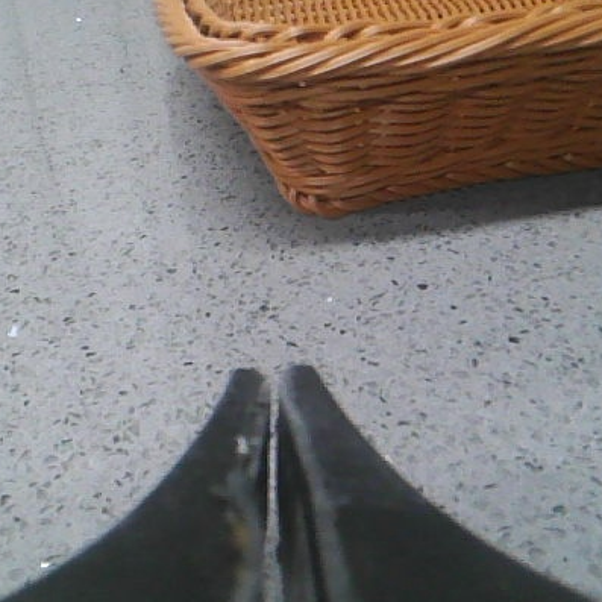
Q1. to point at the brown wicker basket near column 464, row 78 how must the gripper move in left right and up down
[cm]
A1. right 5.2 cm / up 4.4 cm

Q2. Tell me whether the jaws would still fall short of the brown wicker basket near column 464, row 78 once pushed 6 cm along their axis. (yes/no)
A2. yes

